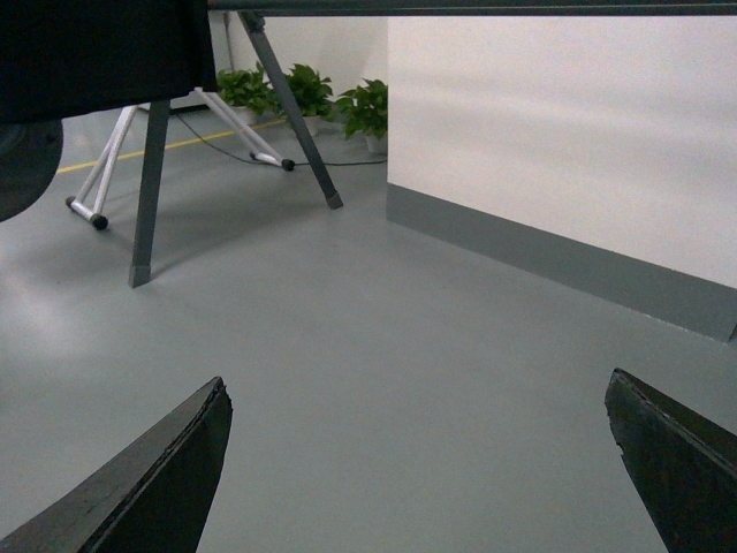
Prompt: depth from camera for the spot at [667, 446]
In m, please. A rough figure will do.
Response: 0.08 metres

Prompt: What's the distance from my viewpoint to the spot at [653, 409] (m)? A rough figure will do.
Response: 0.09 metres

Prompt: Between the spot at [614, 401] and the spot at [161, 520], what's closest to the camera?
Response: the spot at [161, 520]

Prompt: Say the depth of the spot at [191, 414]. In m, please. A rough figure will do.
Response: 0.09 metres

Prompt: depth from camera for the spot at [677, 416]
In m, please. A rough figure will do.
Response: 0.08 metres

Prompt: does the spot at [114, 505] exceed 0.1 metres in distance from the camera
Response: no

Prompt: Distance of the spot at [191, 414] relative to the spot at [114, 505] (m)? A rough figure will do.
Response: 0.02 metres

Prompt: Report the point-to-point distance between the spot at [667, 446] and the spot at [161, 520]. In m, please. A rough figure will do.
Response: 0.09 metres

